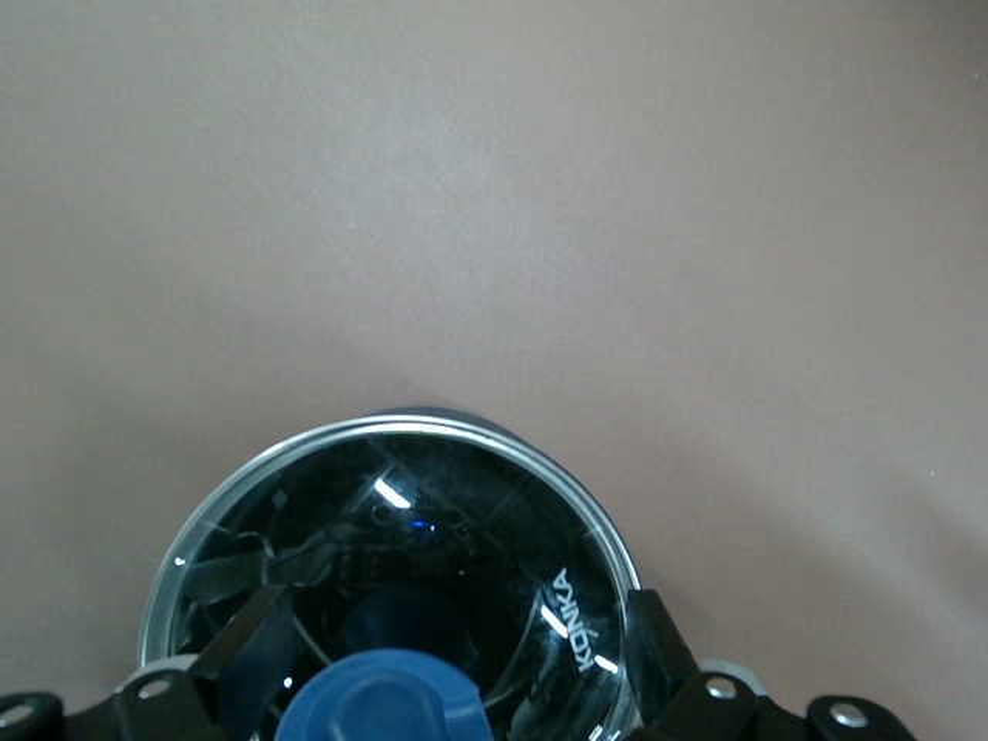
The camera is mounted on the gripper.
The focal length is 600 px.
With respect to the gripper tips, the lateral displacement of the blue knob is two centimetres left.
